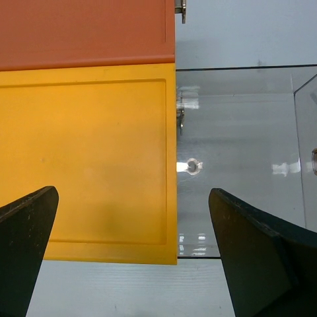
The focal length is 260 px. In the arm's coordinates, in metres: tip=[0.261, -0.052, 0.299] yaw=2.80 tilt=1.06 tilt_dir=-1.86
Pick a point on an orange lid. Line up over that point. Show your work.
Orange lid: pixel (53, 33)
Going straight down, the gripper lands at: (142, 196)
Error right in the picture ~ -0.082 m
Error up in the picture ~ 0.147 m
Picture right, in the arm's axes = (cos(yaw), sin(yaw)) = (cos(2.80), sin(2.80)) = (-0.942, 0.335)
Picture up, in the arm's axes = (-sin(yaw), cos(yaw)) = (-0.335, -0.942)
Move = error right * picture right + error up * picture up = -0.082 * (-0.942, 0.335) + 0.147 * (-0.335, -0.942) = (0.028, -0.166) m
Target = tip + move = (0.261, -0.052) + (0.028, -0.166) = (0.289, -0.218) m
Length of the move = sqrt(0.028**2 + (-0.166)**2) = 0.168 m
Lined up already (within 0.02 m)? 0.168 >= 0.02, so no
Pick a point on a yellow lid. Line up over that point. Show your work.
Yellow lid: pixel (53, 158)
Going straight down, the gripper lands at: (142, 196)
Error right in the picture ~ -0.075 m
Error up in the picture ~ 0.032 m
Picture right, in the arm's axes = (cos(yaw), sin(yaw)) = (cos(2.80), sin(2.80)) = (-0.942, 0.335)
Picture up, in the arm's axes = (-sin(yaw), cos(yaw)) = (-0.335, -0.942)
Move = error right * picture right + error up * picture up = -0.075 * (-0.942, 0.335) + 0.032 * (-0.335, -0.942) = (0.060, -0.055) m
Target = tip + move = (0.261, -0.052) + (0.060, -0.055) = (0.321, -0.107) m
Length of the move = sqrt(0.060**2 + (-0.055)**2) = 0.081 m
Lined up already (within 0.02 m)? 0.081 >= 0.02, so no
